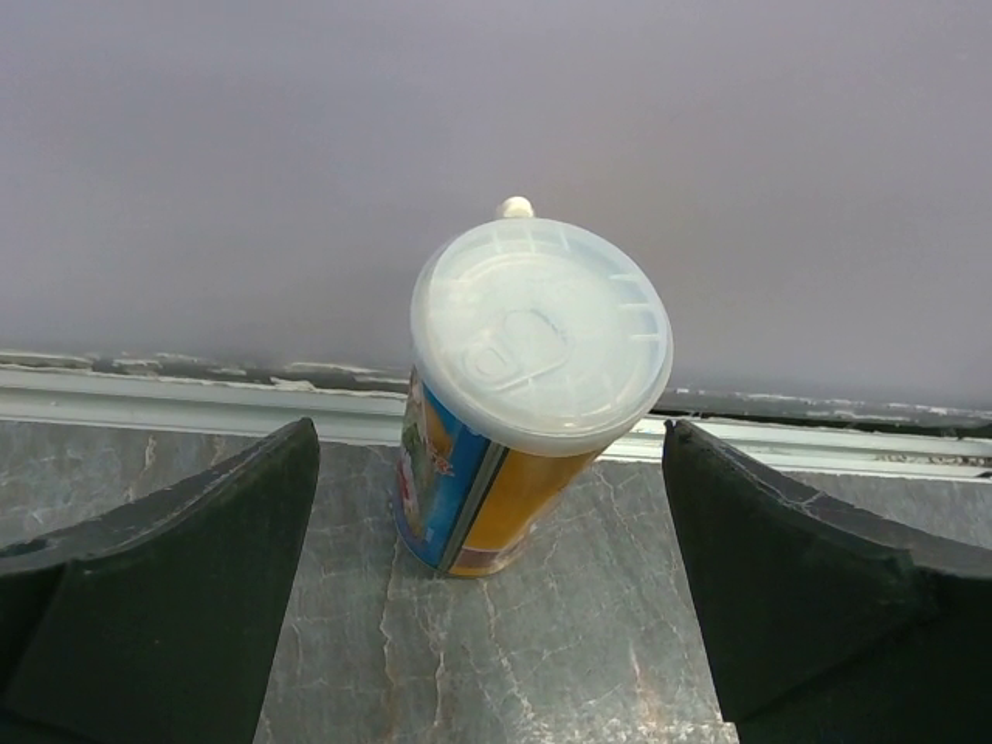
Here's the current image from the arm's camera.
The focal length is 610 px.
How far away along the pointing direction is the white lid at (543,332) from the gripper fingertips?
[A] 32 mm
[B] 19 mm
[B]
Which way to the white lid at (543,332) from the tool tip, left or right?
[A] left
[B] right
[B]
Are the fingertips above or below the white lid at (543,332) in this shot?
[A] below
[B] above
[A]
